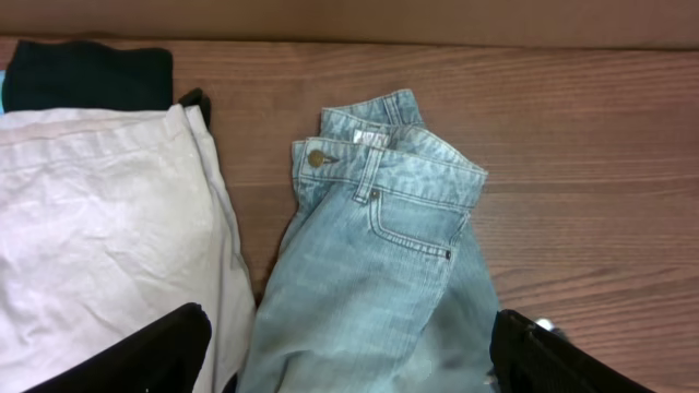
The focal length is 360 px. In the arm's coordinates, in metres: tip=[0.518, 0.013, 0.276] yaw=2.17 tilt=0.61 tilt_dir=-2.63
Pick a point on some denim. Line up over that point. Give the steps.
Denim: pixel (351, 276)
Going straight down, the gripper lands at: (334, 274)
Offset right in the picture ≈ 0.014 m
Offset up in the picture ≈ -0.002 m
Picture right, in the arm's axes = (cos(yaw), sin(yaw)) = (cos(2.17), sin(2.17)) = (-0.564, 0.826)
Picture up, in the arm's axes = (-sin(yaw), cos(yaw)) = (-0.826, -0.564)
Move = offset right · picture right + offset up · picture up = 0.014 · (-0.564, 0.826) + (-0.002) · (-0.826, -0.564) = (-0.006, 0.013) m
Goal = tip + move = (0.518, 0.013) + (-0.006, 0.013) = (0.512, 0.026) m
Distance to move = √((-0.006)² + 0.013²) = 0.014 m
Lined up to begin with (within 0.02 m)? 0.014 < 0.02, so yes
